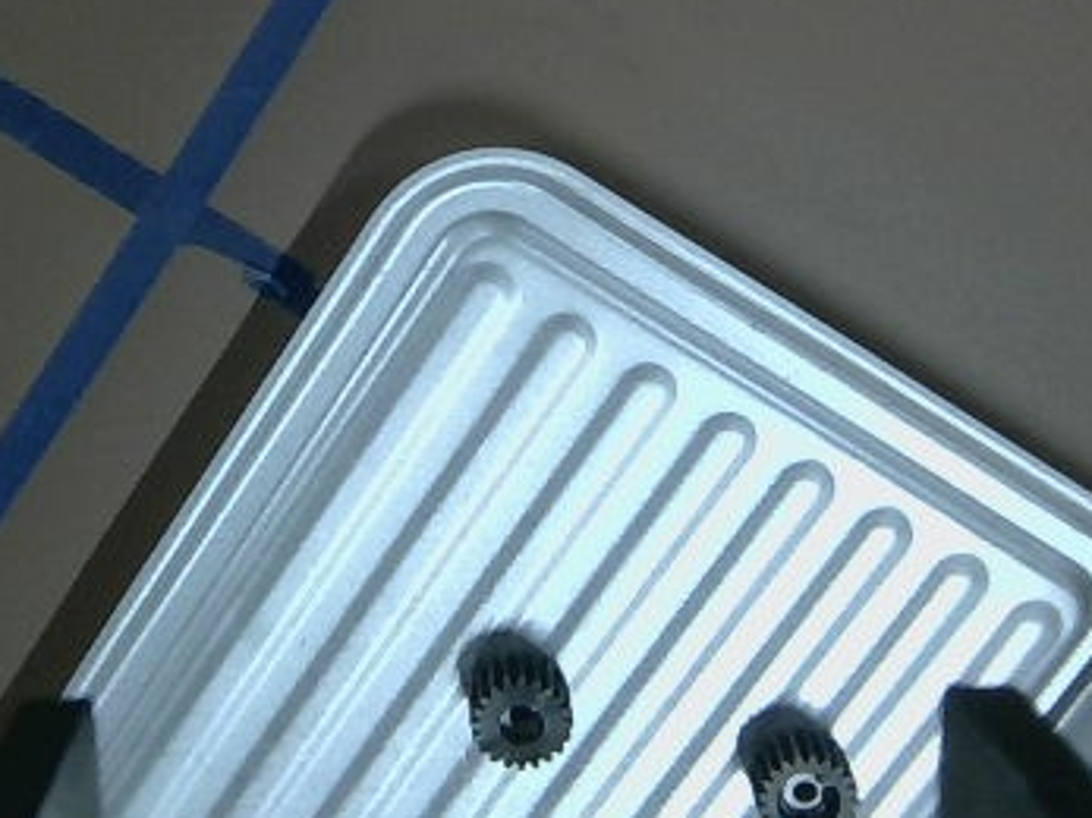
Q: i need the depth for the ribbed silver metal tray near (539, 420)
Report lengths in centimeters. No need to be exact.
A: That's 31cm.
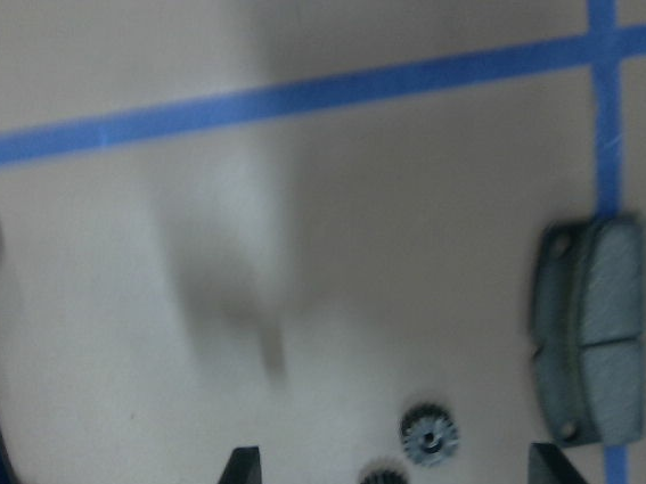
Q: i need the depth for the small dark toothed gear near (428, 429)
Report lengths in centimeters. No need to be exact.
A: That's 20cm.
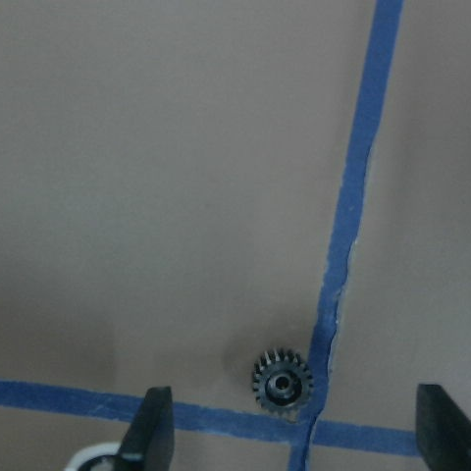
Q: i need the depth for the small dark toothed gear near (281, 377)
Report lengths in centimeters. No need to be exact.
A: That's 17cm.
